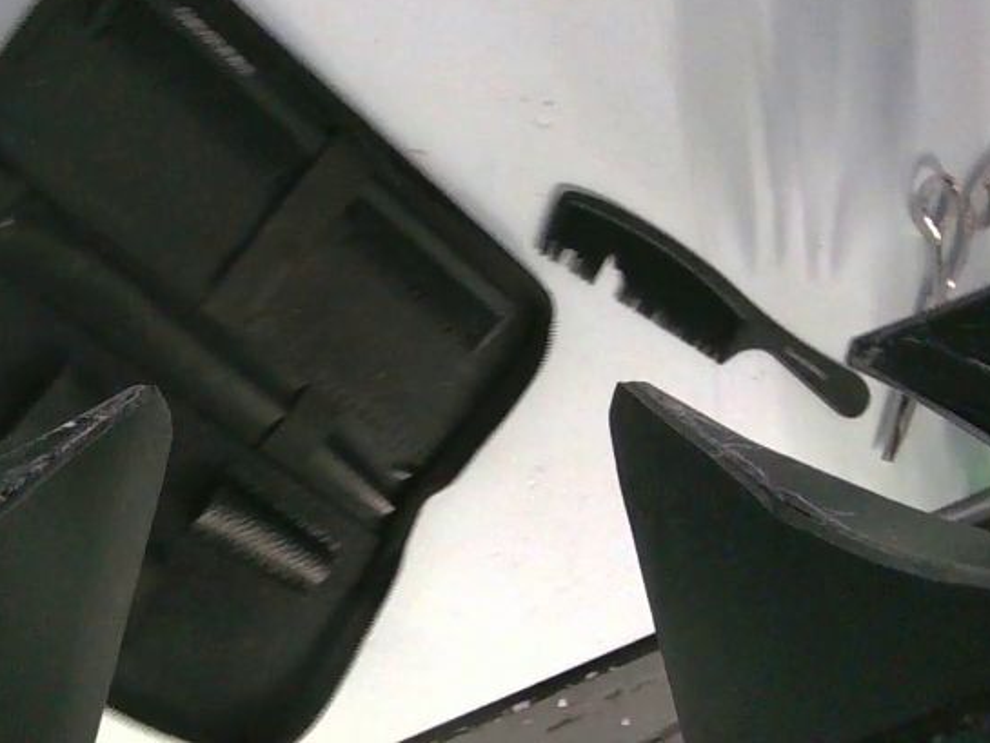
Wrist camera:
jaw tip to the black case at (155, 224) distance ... 153 millimetres
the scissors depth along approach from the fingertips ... 210 millimetres
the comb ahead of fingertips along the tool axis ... 149 millimetres
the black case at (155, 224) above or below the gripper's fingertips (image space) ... Above
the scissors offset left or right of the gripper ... Right: 285 millimetres
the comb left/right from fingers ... Right: 127 millimetres
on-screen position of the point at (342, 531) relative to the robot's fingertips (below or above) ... Below
